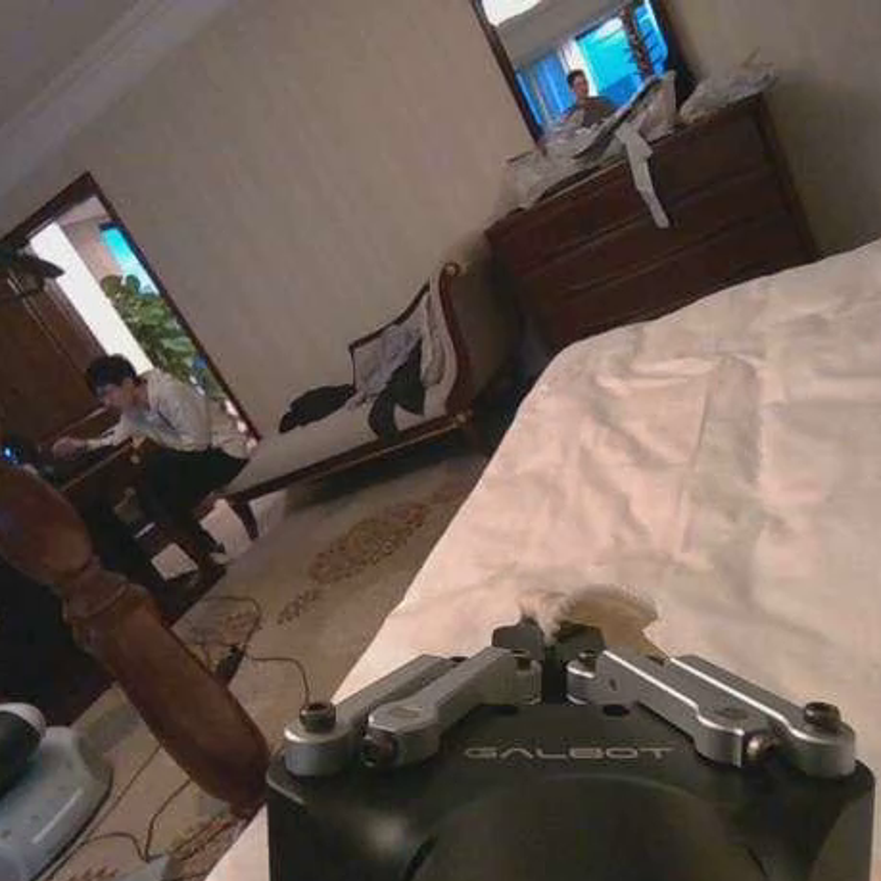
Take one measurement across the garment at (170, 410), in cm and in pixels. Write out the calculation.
Physical span ≈ 33.4 cm
Opposite edges: (168, 445), (172, 378)
Apparent span = √((172 - 168)² + (445 - 378)²) = 67 px
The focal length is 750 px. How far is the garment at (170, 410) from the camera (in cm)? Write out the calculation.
Distance from the camera = focal length · physical span / apparent span = 750 · 33.4 / 67 = 373.9 cm
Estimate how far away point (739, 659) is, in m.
0.622
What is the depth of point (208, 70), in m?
3.706
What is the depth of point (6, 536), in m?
0.807
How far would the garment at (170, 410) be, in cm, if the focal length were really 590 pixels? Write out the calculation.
Distance from the camera = focal length · physical span / apparent span = 590 · 33.4 / 67 = 294.1 cm
